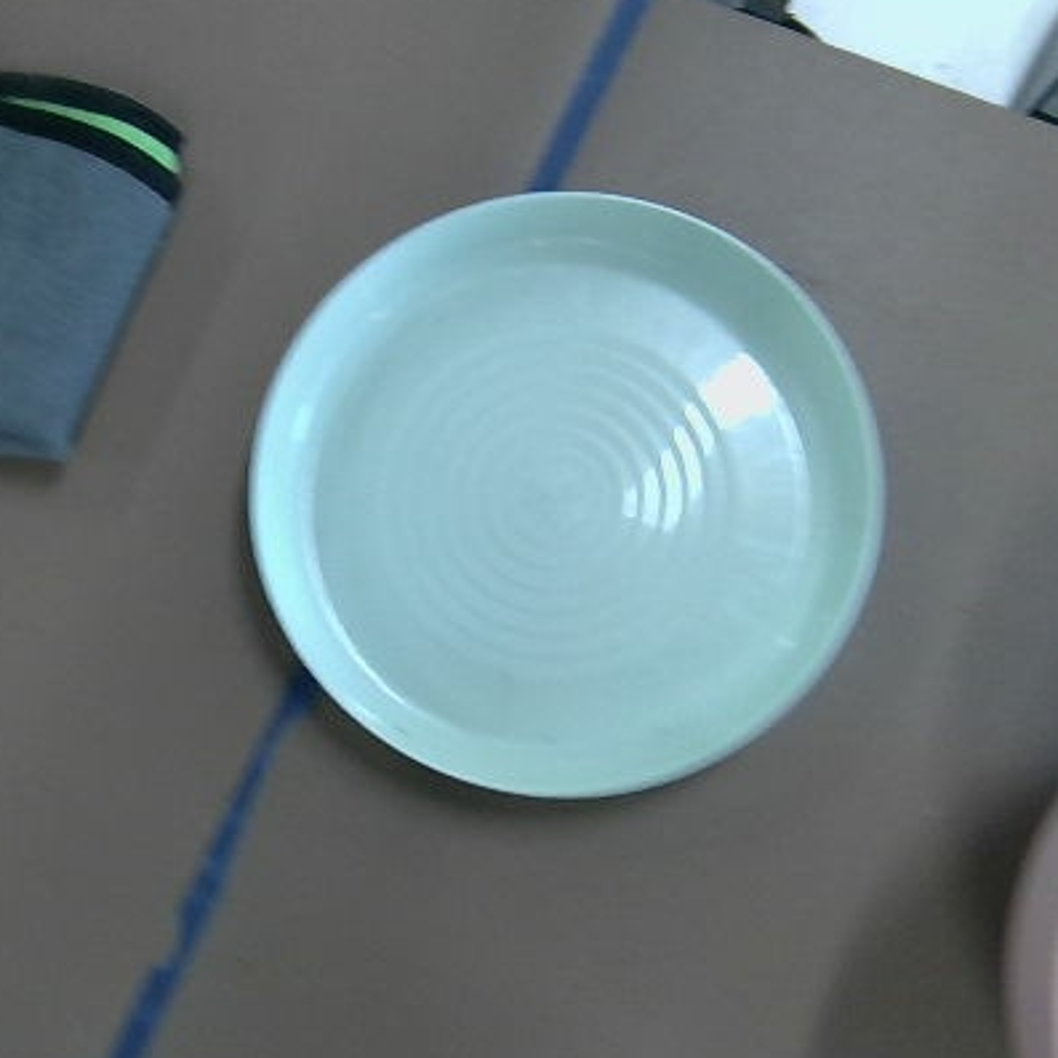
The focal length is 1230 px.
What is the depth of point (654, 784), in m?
0.38
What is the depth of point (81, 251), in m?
0.40
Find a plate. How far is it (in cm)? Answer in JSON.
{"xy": [563, 494], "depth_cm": 38.3}
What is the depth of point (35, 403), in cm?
39.4
